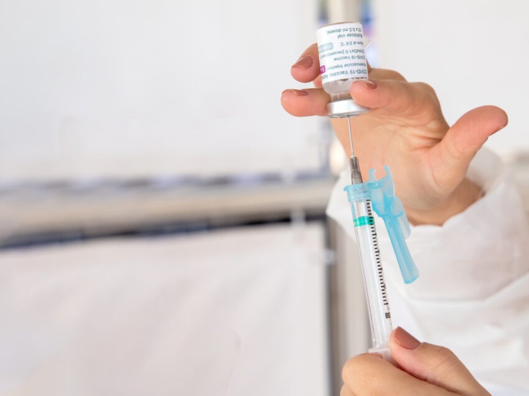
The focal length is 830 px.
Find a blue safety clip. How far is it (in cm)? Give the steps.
Position in the image: (388, 216)
Endpoints: (369, 171), (416, 278)
Apparent size = √((416 − 369)² + (278 − 171)²) = 117 px
Physical size ≈ 5.6 cm
Distance = focal length × physical size ÷ apparent size = 830 × 5.6 ÷ 117 = 39.7 cm
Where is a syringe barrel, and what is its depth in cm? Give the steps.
Position in the image: (371, 271)
Endpoints: (360, 199), (383, 347)
Apparent size = √((383 − 360)² + (347 − 199)²) = 150 px
Physical size ≈ 7.4 cm
Distance = focal length × physical size ÷ apparent size = 830 × 7.4 ÷ 150 = 40.9 cm
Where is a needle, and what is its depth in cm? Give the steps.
Position in the image: (353, 160)
Endpoints: (348, 116), (356, 183)
Apparent size = √((356 − 348)² + (183 − 116)²) = 67 px
Physical size ≈ 3.3 cm
Distance = focal length × physical size ÷ apparent size = 830 × 3.3 ÷ 67 = 40.9 cm
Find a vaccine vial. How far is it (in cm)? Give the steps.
Position in the image: (342, 65)
Endpoints: (340, 22), (343, 116)
Apparent size = √((343 − 340)² + (116 − 22)²) = 94 px
Physical size ≈ 4.4 cm
Distance = focal length × physical size ÷ apparent size = 830 × 4.4 ÷ 94 = 38.9 cm
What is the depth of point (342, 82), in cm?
38.6
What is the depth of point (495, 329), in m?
0.506
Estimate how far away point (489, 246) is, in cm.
48.8
